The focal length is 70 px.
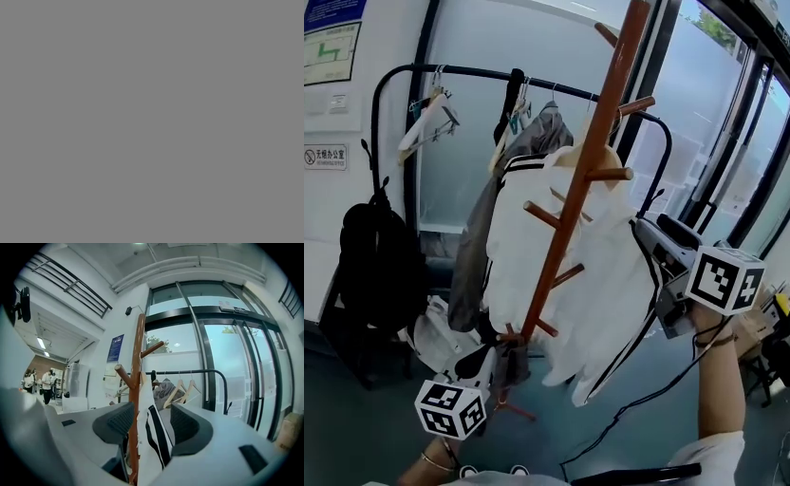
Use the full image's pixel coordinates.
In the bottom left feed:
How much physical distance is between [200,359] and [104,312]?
108.63 inches

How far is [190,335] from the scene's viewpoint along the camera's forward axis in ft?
3.40

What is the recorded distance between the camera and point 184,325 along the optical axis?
1.12 m

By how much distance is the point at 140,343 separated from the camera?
24.8 cm

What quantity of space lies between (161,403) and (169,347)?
0.89m

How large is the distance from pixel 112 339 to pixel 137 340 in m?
1.20

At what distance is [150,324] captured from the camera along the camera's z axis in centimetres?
131.9

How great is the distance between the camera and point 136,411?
19.8 centimetres

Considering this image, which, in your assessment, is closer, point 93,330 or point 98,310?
point 93,330

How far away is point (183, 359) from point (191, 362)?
112 millimetres

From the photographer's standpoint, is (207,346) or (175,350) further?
(175,350)

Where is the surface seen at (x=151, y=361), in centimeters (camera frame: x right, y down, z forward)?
(-1.1, -8.0, 116.7)

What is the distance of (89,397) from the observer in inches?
45.64

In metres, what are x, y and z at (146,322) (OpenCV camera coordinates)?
(-0.118, -0.889, 1.301)

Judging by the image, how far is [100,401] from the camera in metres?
0.97

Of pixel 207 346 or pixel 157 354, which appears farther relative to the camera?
pixel 157 354

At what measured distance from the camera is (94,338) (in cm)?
141.2
